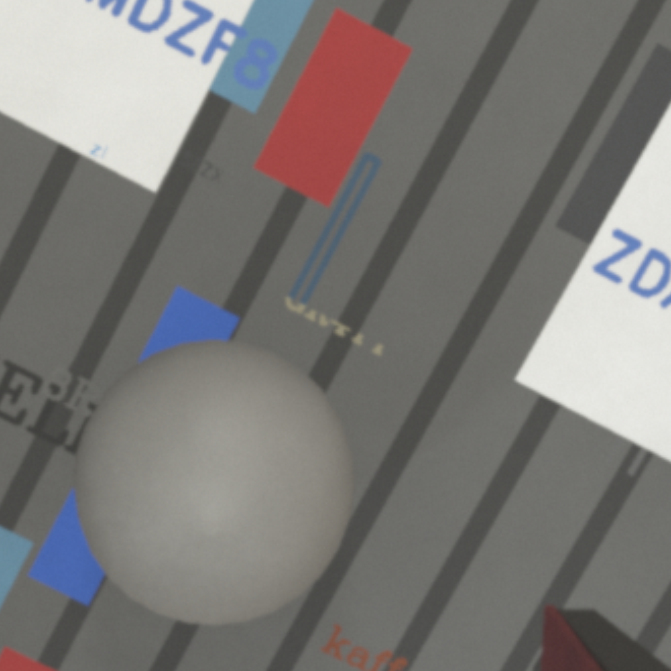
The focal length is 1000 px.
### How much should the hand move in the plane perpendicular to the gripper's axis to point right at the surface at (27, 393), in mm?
left 53, up 2

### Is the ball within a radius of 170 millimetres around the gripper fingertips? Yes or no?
Yes

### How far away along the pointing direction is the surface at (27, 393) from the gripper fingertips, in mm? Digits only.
137

